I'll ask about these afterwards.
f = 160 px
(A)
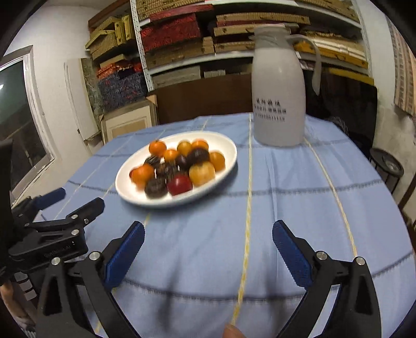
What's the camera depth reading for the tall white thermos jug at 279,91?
Close to 10.9 inches.
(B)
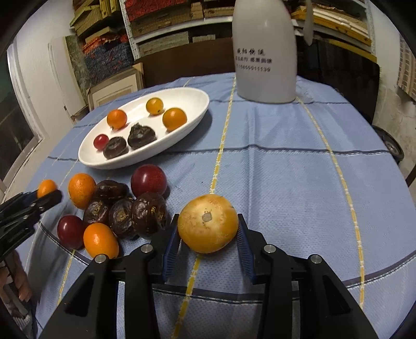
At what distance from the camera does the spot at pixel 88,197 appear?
5.9 inches.
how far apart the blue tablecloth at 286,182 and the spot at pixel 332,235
Roughly 2.9 inches.
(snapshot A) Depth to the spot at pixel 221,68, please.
Looks like 39.0 inches.
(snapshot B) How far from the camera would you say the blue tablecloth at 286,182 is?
6.1 inches.
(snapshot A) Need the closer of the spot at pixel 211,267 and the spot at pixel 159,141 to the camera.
The spot at pixel 211,267, by the look of it.
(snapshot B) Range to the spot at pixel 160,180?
It's 5.8 inches away.
